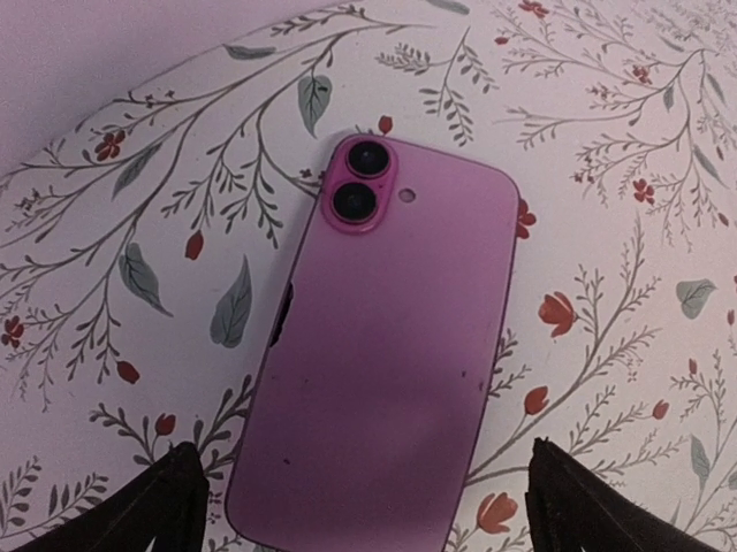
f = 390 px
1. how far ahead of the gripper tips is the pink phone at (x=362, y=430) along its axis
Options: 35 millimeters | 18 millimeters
18 millimeters
